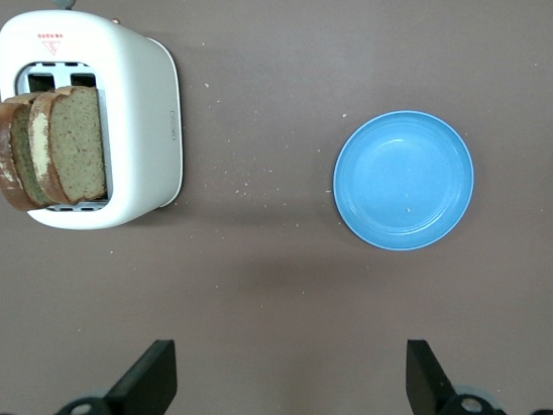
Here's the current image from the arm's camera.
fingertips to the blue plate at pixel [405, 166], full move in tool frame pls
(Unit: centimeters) right by 13.5, up by 7.6 and forward by 40.6
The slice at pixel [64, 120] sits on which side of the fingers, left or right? left
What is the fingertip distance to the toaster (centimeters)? 38.8
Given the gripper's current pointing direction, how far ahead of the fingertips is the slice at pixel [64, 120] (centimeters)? 18.7
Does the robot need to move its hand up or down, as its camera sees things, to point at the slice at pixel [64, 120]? up
